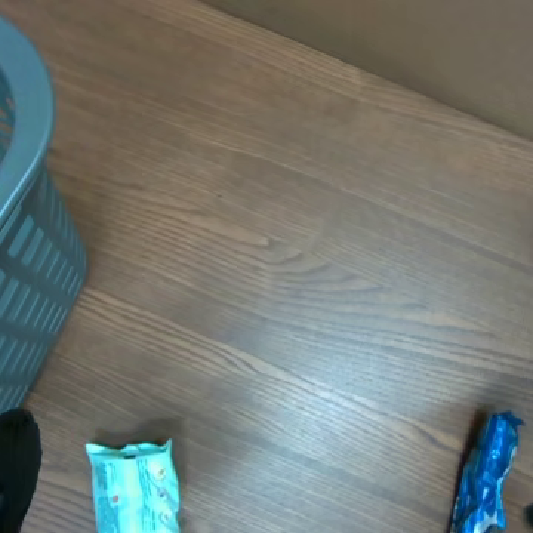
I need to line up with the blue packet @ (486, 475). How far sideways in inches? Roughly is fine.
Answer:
right: 7 inches
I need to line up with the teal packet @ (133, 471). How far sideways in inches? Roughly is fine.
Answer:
left: 5 inches
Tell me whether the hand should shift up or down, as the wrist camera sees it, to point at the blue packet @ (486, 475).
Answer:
down
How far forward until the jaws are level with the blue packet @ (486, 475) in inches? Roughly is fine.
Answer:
10 inches
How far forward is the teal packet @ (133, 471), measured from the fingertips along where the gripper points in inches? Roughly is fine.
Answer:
9 inches
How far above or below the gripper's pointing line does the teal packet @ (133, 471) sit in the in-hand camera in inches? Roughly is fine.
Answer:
down: 10 inches
